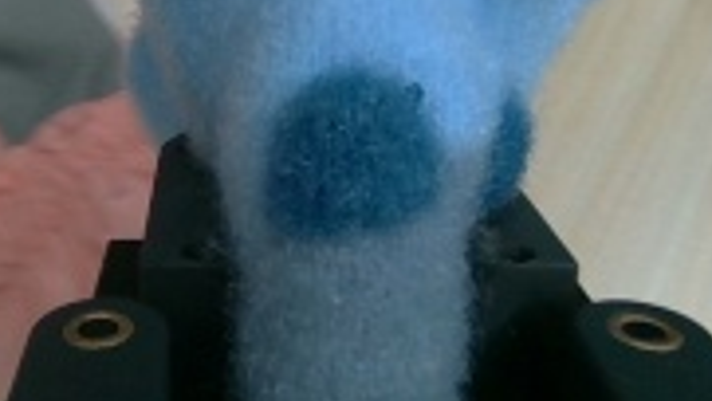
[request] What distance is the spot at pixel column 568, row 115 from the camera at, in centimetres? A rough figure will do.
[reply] Around 27 centimetres.
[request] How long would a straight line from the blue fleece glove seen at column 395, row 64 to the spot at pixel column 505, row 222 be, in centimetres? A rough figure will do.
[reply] About 2 centimetres, straight-line.
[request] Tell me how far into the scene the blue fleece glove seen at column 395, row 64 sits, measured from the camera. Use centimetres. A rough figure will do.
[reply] Approximately 8 centimetres.
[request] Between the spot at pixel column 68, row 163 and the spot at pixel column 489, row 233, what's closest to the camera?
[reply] The spot at pixel column 489, row 233 is the nearer one.
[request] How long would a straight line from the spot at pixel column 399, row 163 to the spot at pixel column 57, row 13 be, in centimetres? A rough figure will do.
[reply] ~16 centimetres
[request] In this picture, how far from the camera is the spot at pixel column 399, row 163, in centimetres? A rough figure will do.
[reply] The depth is 7 centimetres.
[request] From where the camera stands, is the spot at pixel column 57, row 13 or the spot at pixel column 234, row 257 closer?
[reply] The spot at pixel column 234, row 257 is nearer the lens.
